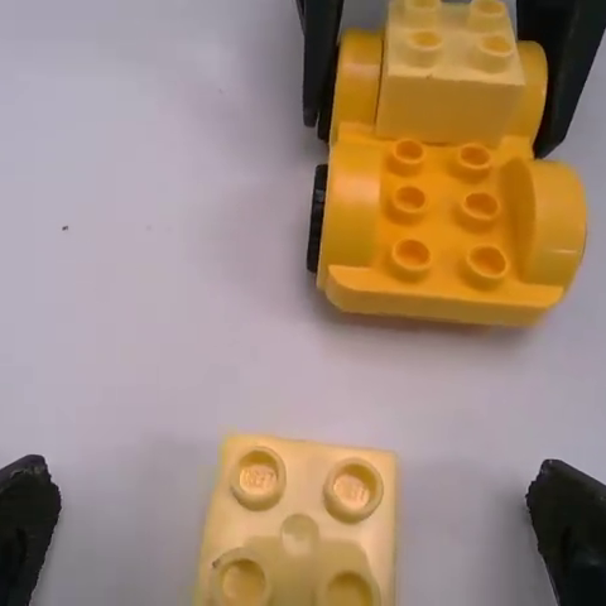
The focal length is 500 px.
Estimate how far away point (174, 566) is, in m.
0.096
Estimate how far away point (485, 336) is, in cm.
12.4
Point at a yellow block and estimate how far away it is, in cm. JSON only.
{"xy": [301, 514], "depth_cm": 8.2}
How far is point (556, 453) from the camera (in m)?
0.109
